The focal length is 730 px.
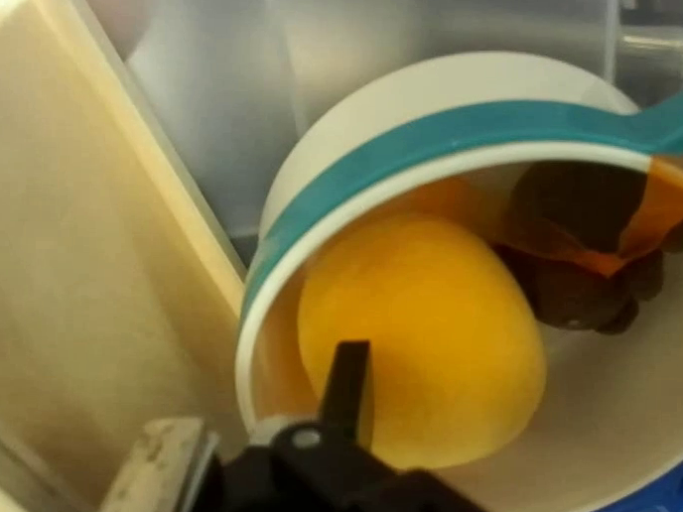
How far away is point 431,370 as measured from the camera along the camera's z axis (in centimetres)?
16.4

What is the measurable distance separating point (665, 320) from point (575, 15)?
0.085 m

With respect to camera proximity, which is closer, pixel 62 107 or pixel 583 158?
pixel 583 158

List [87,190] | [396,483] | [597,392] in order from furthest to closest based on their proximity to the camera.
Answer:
1. [597,392]
2. [87,190]
3. [396,483]

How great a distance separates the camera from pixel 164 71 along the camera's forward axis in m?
0.191

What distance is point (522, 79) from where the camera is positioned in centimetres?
16.6

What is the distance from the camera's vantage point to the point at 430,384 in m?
0.165

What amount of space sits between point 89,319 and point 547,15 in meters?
0.130

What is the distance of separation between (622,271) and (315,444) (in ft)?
0.353

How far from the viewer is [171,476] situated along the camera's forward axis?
4.15 inches

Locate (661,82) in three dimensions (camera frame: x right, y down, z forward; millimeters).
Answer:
(88, -48, 193)

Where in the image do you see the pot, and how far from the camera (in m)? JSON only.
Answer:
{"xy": [489, 81], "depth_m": 0.165}

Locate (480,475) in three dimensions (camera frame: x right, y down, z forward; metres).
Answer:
(0.041, 0.065, 0.208)

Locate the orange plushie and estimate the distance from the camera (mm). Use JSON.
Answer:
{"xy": [440, 327], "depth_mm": 164}

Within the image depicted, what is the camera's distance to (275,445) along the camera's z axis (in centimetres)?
11.4

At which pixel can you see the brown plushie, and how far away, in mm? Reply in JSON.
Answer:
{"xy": [584, 297], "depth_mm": 190}

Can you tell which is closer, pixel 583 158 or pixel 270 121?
pixel 583 158

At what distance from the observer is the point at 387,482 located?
0.097 m

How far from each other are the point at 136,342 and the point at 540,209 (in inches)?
4.01

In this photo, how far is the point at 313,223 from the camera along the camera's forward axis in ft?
0.480
